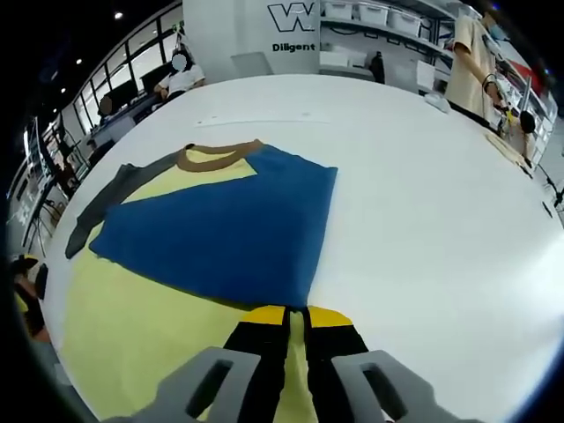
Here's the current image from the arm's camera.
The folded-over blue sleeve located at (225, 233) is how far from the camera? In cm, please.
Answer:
15.0
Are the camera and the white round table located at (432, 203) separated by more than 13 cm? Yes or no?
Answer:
yes
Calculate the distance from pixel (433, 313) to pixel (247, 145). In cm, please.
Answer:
28.2
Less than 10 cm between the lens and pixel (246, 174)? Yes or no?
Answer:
no
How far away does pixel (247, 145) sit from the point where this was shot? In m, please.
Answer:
0.235
